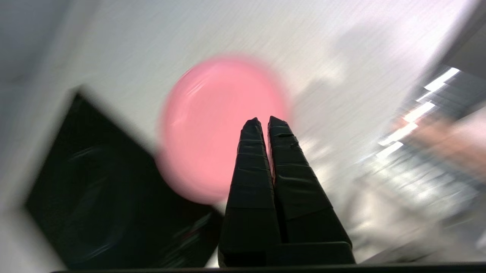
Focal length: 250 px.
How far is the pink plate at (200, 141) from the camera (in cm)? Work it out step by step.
Actual size ≈ 22.1 cm
Opposite edges: (168, 183), (260, 64)
Size in the image = √((260 − 168)² + (183 − 64)²) = 150 px
Depth = focal length × actual size ÷ size in the image = 250 × 22.1 ÷ 150 = 36.8 cm
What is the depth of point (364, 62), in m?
0.292
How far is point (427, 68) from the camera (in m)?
0.270
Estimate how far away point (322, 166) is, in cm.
29.3
